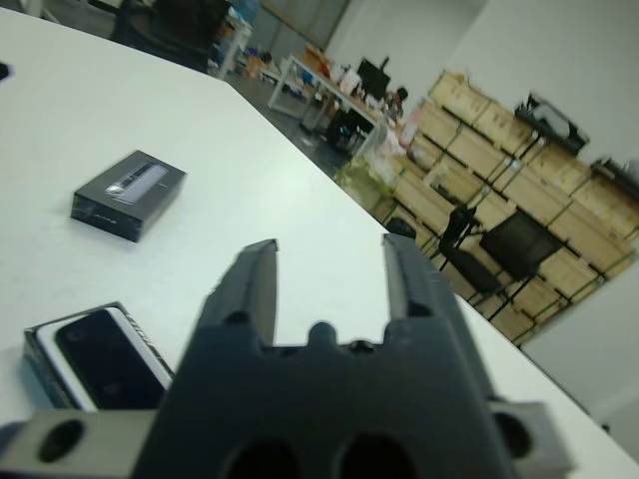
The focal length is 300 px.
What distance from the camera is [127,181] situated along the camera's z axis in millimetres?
283

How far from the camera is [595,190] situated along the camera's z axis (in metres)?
2.572

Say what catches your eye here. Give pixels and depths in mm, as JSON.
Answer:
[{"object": "box", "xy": [36, 345], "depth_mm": 149}]

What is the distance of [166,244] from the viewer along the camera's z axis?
0.914ft

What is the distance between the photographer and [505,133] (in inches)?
113.10

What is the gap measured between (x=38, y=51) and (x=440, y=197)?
2.839 metres

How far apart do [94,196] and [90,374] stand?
163 millimetres

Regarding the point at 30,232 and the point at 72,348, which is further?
the point at 30,232

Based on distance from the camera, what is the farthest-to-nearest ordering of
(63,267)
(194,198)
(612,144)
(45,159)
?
1. (612,144)
2. (194,198)
3. (45,159)
4. (63,267)

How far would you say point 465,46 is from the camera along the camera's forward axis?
3.085m

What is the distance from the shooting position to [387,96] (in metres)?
3.860

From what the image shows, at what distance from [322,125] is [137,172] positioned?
4776 millimetres

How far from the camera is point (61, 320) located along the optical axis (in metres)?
0.163

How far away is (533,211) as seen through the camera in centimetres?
258.1

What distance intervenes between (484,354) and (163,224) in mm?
489

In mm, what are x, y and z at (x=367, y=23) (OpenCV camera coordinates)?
(575, -3532, 4472)

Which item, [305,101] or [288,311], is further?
[305,101]

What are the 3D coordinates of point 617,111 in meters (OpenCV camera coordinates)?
(2.454, -1.236, 2.442)
